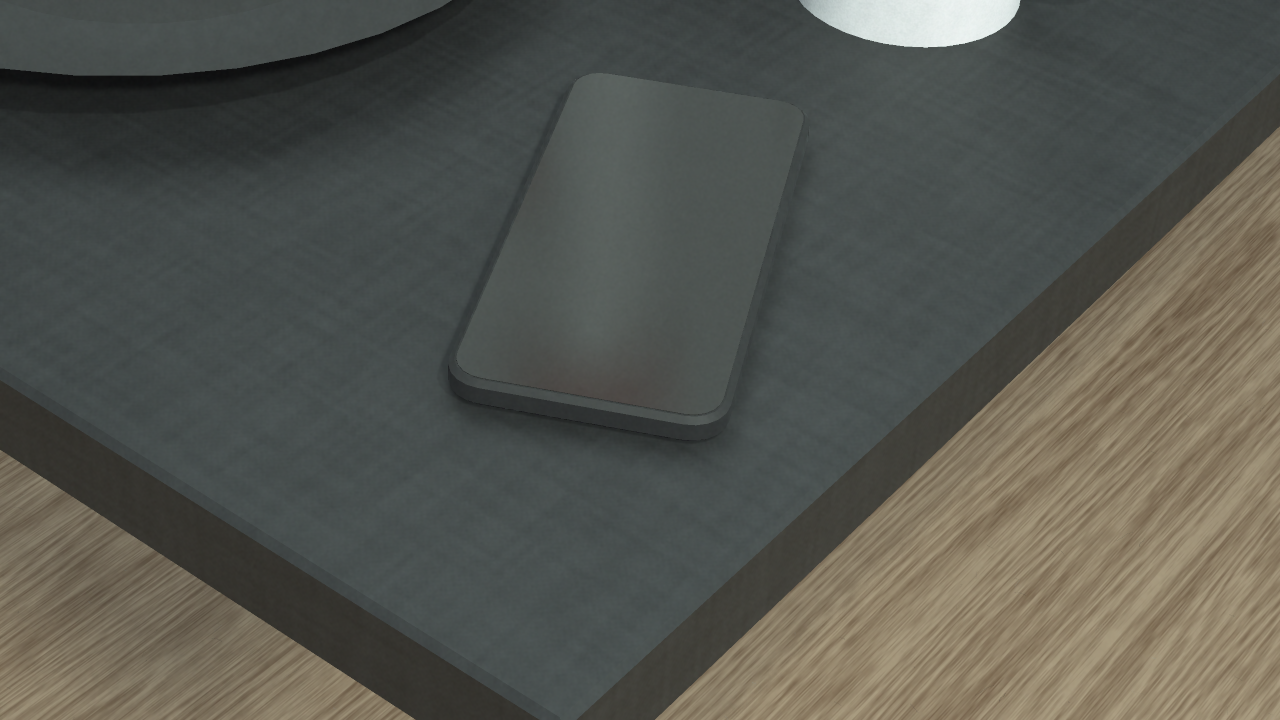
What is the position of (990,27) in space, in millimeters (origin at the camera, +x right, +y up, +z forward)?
(109, 104, 736)

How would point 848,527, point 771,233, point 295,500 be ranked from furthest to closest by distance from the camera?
point 771,233 → point 848,527 → point 295,500

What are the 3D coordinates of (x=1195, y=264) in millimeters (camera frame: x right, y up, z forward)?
(423, 73, 1794)

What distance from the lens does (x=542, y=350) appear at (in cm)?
59.3

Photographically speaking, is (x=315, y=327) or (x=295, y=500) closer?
(x=295, y=500)

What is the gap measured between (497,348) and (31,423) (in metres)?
0.12

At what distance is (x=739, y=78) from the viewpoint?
0.71 m

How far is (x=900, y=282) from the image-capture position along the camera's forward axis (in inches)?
25.04

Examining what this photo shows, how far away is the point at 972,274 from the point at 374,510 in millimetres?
184

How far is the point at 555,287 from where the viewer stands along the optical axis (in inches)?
24.13

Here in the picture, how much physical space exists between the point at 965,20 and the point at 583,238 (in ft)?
0.55

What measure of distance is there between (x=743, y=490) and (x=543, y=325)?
7.1 cm

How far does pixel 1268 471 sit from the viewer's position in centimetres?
161.3

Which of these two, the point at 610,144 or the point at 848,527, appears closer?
the point at 848,527

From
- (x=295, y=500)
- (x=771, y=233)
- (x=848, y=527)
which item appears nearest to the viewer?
(x=295, y=500)

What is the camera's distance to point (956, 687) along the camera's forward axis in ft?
4.73

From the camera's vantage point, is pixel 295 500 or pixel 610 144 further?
pixel 610 144

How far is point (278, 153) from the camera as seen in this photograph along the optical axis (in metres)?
0.67

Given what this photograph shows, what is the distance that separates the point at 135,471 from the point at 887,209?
22.4 cm

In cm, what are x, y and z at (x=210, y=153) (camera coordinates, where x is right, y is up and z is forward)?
(-12.1, 5.8, 66.6)

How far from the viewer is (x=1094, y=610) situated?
150.0 centimetres

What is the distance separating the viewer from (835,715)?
1.42 meters

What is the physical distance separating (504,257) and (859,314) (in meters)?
0.10
